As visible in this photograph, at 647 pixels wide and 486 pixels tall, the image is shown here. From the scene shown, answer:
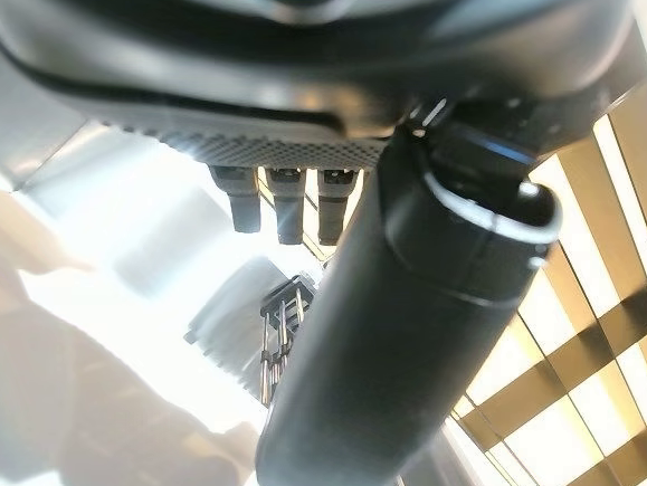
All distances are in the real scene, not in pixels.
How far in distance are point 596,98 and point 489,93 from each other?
0.66 inches

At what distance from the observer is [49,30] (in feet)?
0.147

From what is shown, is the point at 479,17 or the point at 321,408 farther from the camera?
the point at 321,408

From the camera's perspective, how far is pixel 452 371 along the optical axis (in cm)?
5.4

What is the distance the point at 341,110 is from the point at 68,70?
0.124 feet

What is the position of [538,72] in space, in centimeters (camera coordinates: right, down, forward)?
(2.9, -2.3, 4.6)

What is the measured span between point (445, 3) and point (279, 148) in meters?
0.040

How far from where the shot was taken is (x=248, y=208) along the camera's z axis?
173 millimetres

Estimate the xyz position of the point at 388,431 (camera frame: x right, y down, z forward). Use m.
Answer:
(0.012, 0.034, 0.059)

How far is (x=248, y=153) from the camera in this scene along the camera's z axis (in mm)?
77

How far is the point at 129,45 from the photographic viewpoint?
4.5 cm

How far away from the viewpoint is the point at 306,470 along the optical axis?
6.6cm

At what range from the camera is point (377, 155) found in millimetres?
72

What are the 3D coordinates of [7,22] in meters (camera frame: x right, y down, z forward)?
(-0.039, -0.027, 0.045)

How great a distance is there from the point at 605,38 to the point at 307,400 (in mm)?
71

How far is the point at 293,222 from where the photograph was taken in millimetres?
169

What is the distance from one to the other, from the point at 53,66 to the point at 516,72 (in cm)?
6.2

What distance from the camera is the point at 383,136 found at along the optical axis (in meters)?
0.063
